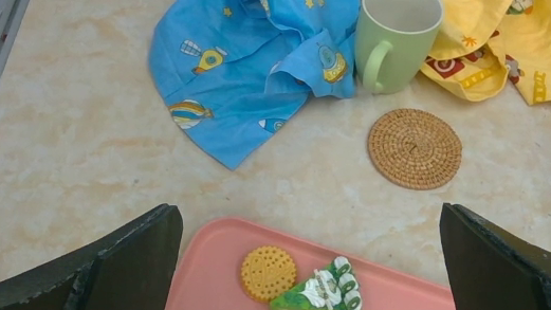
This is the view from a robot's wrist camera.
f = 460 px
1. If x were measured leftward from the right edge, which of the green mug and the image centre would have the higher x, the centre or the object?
the centre
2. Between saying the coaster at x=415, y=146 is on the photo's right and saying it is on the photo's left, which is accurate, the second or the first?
the first
